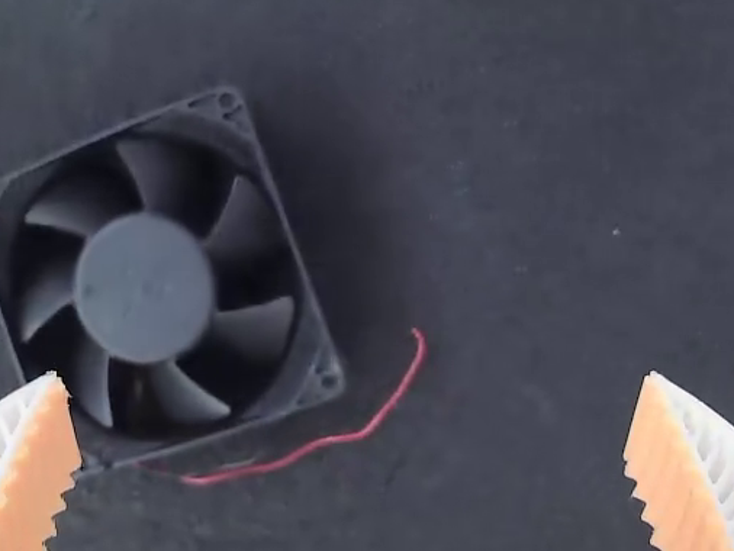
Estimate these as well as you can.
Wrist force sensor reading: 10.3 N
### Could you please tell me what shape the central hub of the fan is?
The central hub of the fan is round.

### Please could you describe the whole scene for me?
A dark, square-framed fan lies at an angle on the left side of a dark surface, with a red wire curving away from its lower edge. Two orange and white gripper fingers with jagged edges reach in from the bottom left and bottom right corners. The rest of the surface is mostly empty, apart from a few small specks.

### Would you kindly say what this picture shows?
The picture shows a dark cooling fan with a red wire lying on a dark surface, with the tips of a gripper's two fingers at the lower edges.

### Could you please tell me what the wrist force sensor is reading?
It reads 10.3 N.

### Length of the straight line joining point (631,366) and the fan at (150,287)? Report lengths in centimeters. No need to be exact.
Somewhere around 16 centimetres.

